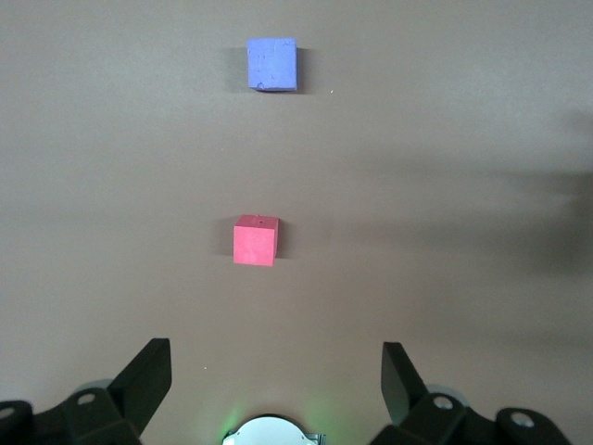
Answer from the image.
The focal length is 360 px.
1. Does the pinkish-red cube seen at (256,242) fit in 2 inches of space side to side? True or false?
false
2. From this vantage point, how far off is the pinkish-red cube seen at (256,242)?
20.8 inches
3. Where along the depth axis is the purple-blue cube seen at (272,64), counting from the camera?
18.0 inches
